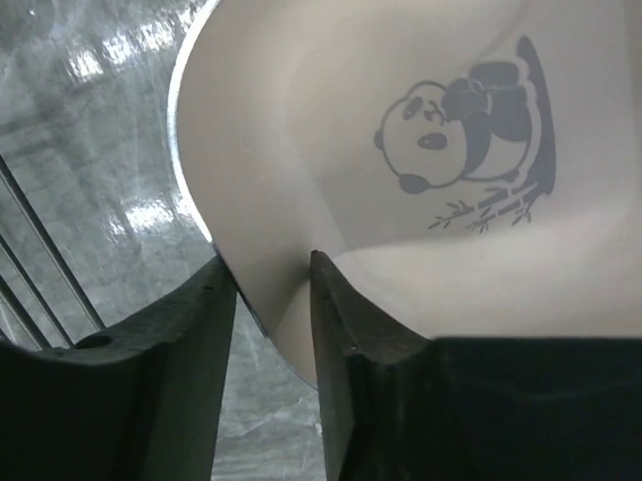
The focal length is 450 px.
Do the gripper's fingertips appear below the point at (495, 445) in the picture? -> no
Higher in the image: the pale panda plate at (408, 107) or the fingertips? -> the pale panda plate at (408, 107)
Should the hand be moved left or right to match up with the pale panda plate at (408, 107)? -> right
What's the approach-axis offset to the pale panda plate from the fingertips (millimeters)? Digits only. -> 27
